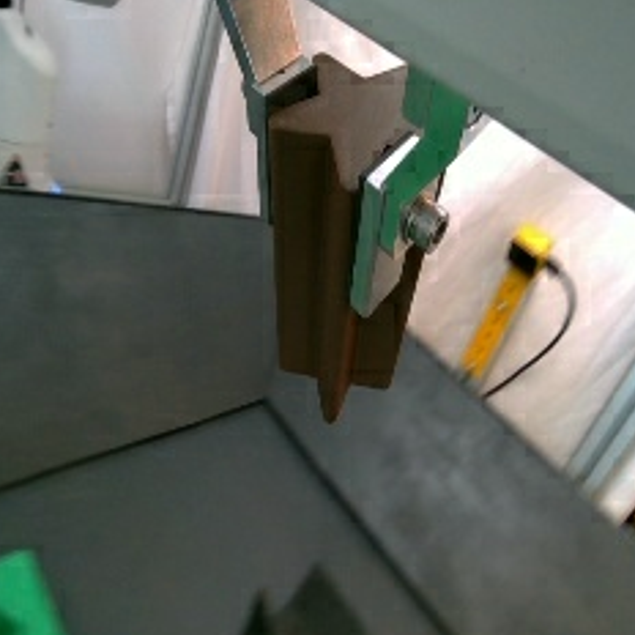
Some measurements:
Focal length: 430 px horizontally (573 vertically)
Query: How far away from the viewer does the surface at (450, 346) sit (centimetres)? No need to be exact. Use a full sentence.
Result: The estimated depth of the surface at (450, 346) from the camera is 69cm.
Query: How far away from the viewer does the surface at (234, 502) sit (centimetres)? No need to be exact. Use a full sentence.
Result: The estimated depth of the surface at (234, 502) from the camera is 49cm.
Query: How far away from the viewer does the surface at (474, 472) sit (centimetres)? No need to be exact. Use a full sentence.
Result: The estimated depth of the surface at (474, 472) from the camera is 55cm.
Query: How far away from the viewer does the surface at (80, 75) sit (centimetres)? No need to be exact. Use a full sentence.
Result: The estimated depth of the surface at (80, 75) from the camera is 88cm.
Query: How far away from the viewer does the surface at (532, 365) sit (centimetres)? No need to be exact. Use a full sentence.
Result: The estimated depth of the surface at (532, 365) from the camera is 63cm.
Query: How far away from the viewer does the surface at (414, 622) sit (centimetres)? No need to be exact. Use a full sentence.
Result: The estimated depth of the surface at (414, 622) from the camera is 48cm.
